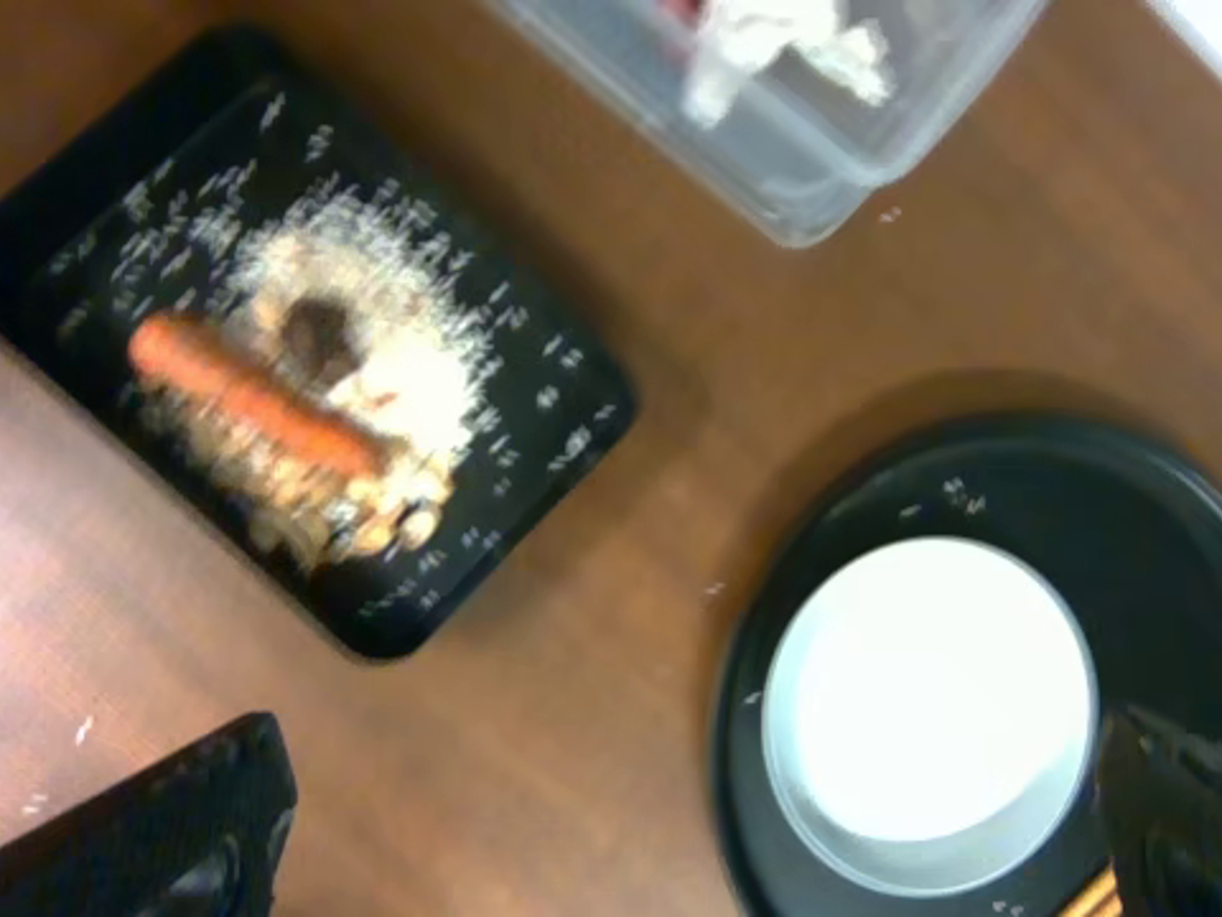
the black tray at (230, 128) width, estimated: 10.6 inches
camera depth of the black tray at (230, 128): 16.3 inches
